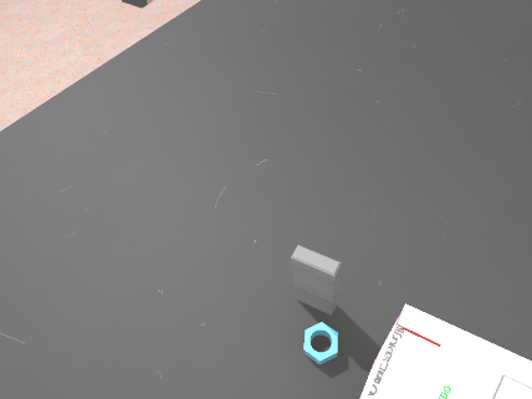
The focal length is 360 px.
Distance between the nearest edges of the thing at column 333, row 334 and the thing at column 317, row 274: 0.3 inches
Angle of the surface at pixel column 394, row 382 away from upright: 55°
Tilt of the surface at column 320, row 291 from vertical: 0°
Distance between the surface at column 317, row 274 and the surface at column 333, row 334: 1.6 inches
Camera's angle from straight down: 37°
